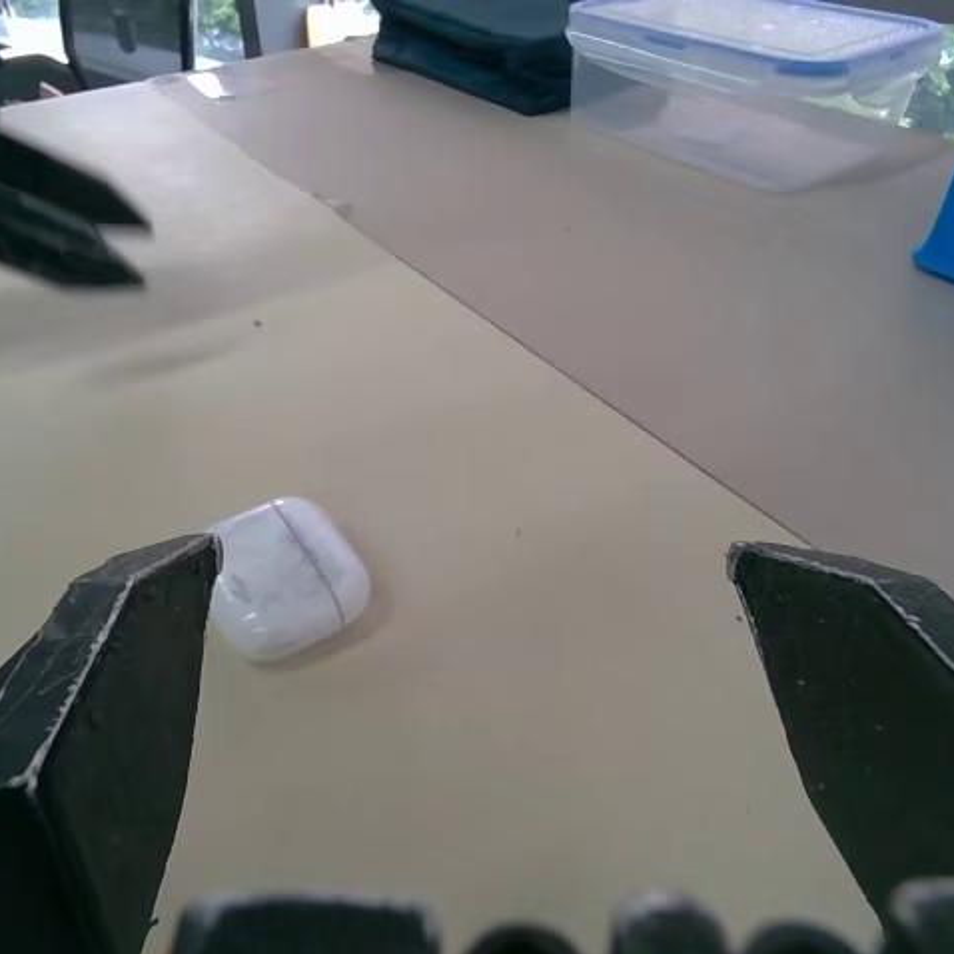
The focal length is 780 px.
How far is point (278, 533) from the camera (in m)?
0.236
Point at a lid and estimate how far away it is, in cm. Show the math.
Position in the image: (801, 38)
Edge pixels: (607, 37), (939, 37)
Span in the image = 939 - 607 = 332 px
Physical span ≈ 19.0 cm
Distance = focal length * physical span / span in the image = 780 * 19.0 / 332 = 44.6 cm
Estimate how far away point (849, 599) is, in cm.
7.8
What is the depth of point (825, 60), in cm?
41.3
